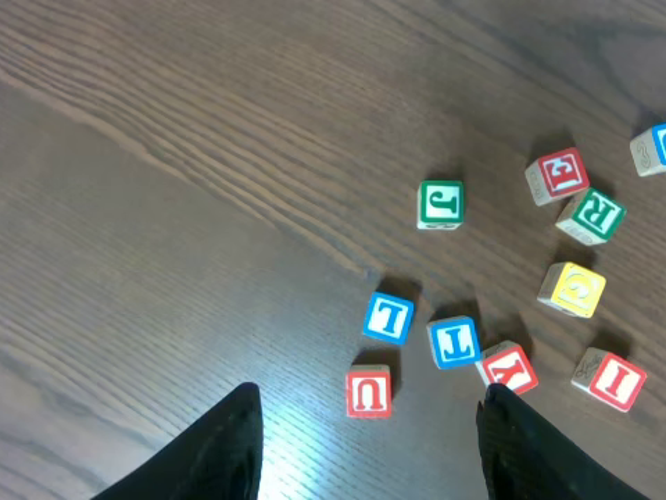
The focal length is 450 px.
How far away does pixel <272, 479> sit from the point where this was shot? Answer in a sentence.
From the lens, pixel <272, 479> is about 338 mm away.
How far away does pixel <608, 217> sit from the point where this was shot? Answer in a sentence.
From the lens, pixel <608, 217> is about 299 mm away.
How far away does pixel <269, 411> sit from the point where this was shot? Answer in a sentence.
From the lens, pixel <269, 411> is about 343 mm away.
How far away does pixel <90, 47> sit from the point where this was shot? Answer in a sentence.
From the lens, pixel <90, 47> is about 389 mm away.
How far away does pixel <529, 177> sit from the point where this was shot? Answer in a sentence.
From the lens, pixel <529, 177> is about 331 mm away.
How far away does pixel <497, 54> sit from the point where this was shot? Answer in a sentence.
From the lens, pixel <497, 54> is about 350 mm away.
